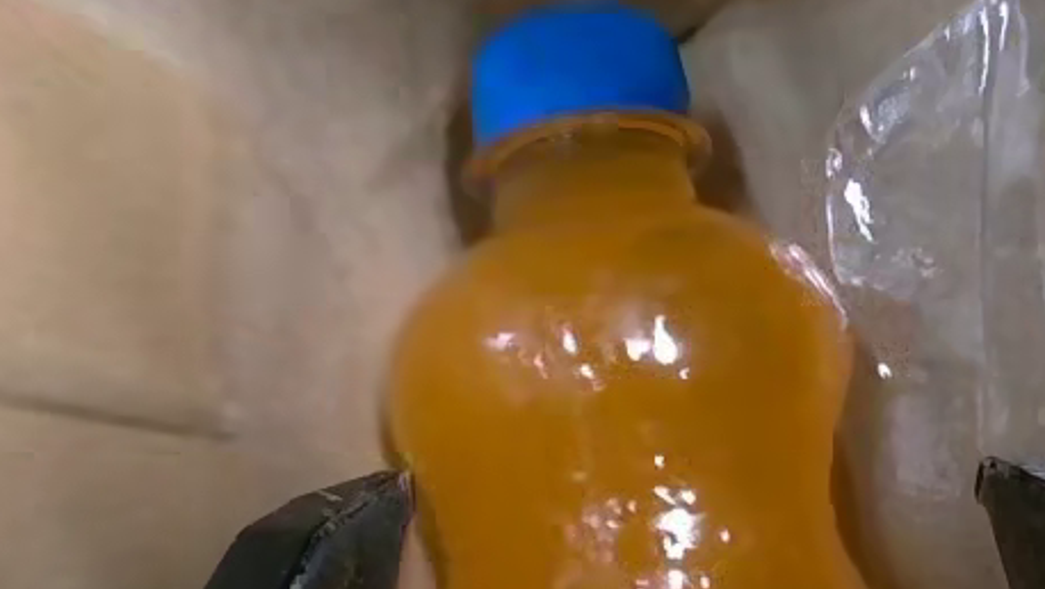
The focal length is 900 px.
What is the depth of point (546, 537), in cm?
9.3
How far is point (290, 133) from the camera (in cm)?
11.0
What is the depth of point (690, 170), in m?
0.11
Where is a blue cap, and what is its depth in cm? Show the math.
Pixel: (569, 55)
Opposite edges: (472, 81), (675, 48)
Size in pixels = sqrt((675 - 472)**2 + (81 - 48)**2) = 206 px
Real size ~ 2.4 cm
Distance = focal length * real size / size in pixels = 900 * 2.4 / 206 = 10.5 cm
